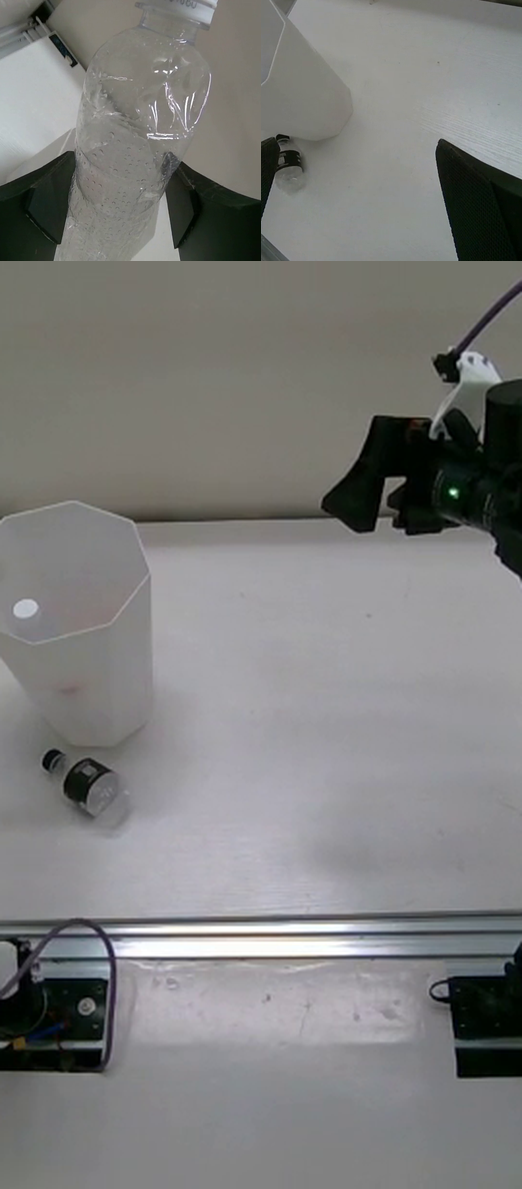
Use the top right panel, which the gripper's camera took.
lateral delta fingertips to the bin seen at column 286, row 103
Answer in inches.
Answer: 4.8 in to the left
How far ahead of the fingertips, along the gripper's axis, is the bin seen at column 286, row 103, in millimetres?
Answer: 192 mm
